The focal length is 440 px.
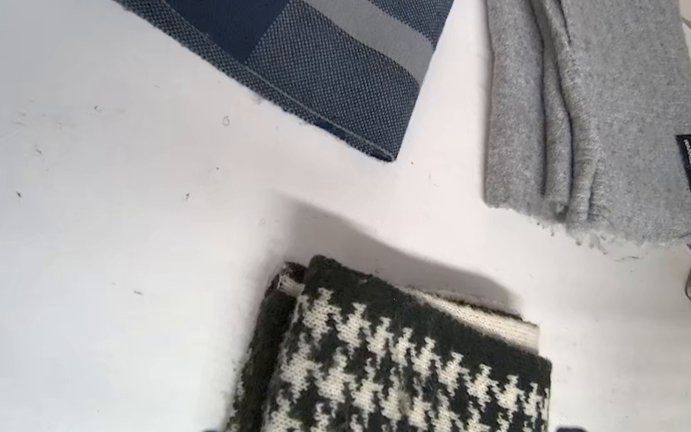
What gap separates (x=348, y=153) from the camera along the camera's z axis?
295 mm

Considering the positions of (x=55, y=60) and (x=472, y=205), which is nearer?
(x=55, y=60)

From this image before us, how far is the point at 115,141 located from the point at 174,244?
0.195 feet

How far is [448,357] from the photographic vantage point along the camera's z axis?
25.2cm

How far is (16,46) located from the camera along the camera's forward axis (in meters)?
0.241

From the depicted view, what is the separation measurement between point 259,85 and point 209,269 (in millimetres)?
108

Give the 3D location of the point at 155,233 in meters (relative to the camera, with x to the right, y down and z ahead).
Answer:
(-0.099, 0.008, 0.250)

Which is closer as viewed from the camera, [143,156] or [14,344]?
[14,344]

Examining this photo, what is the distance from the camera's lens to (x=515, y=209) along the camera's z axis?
0.314m

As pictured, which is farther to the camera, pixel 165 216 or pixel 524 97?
pixel 524 97

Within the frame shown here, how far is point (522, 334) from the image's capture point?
0.271 metres

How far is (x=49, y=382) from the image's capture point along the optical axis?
22.5cm

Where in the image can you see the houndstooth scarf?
(384, 357)

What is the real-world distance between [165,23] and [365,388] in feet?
0.722

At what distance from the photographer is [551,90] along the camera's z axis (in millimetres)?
321

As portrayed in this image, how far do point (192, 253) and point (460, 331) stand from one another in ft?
0.510

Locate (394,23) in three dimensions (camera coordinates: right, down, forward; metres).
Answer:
(0.035, -0.124, 0.298)

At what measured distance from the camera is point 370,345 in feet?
0.746
